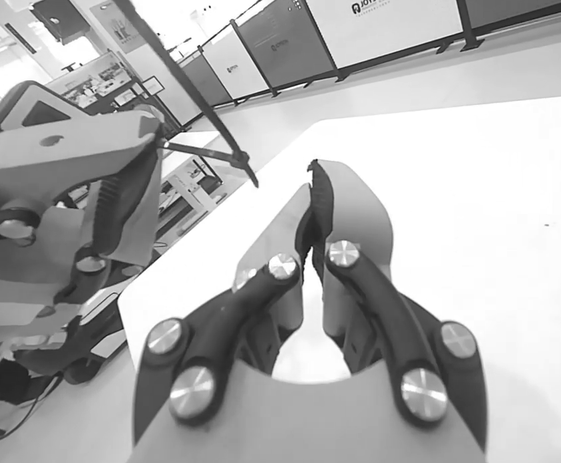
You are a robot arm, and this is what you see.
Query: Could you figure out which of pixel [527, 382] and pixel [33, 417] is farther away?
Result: pixel [33, 417]
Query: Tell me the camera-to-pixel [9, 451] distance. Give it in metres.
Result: 1.83
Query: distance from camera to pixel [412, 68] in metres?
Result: 2.13
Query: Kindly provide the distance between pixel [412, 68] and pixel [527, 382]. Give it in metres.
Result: 2.59
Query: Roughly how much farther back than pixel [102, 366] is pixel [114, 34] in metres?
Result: 1.66
